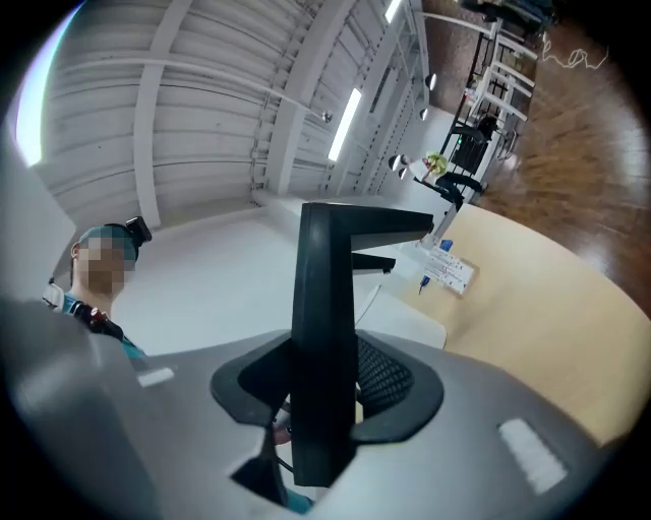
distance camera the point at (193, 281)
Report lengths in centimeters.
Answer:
around 85.9 centimeters
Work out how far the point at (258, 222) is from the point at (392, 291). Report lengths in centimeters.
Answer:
around 166.6 centimeters
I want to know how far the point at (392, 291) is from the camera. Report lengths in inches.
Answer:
around 54.3 inches
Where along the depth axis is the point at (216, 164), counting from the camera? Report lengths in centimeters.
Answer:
around 133.8 centimeters
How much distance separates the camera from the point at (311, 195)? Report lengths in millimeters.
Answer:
around 3011 millimeters
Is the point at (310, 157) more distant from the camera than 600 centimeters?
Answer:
no
